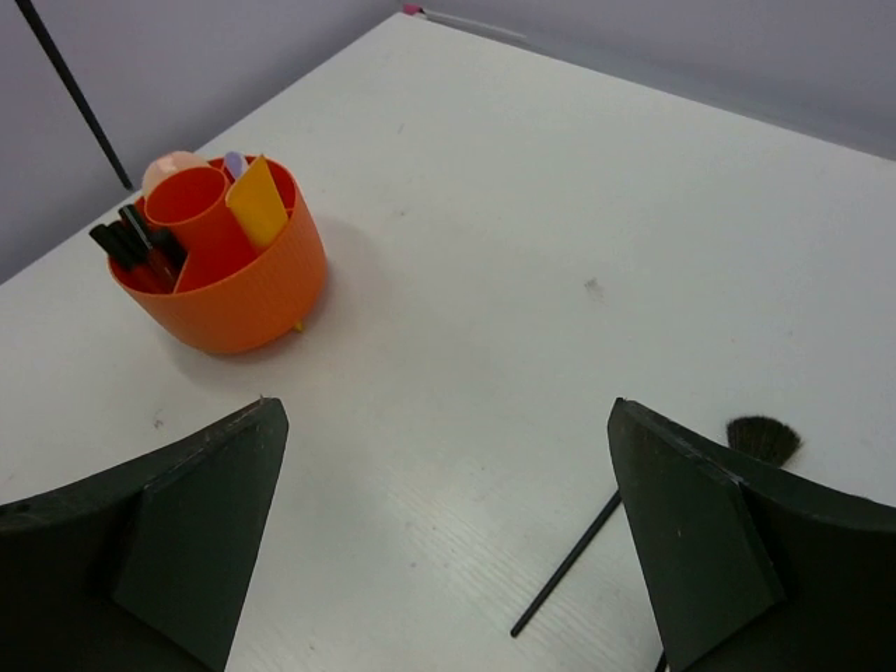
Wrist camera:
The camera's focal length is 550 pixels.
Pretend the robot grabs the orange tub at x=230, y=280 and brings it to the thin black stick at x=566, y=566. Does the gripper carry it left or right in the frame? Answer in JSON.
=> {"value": "right"}
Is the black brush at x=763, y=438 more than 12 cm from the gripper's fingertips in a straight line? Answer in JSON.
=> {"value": true}
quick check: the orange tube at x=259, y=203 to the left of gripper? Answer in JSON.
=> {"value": true}
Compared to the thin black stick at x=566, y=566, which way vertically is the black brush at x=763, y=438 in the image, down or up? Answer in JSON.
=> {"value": "up"}
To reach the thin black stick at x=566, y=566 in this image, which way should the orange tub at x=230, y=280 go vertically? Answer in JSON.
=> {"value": "down"}
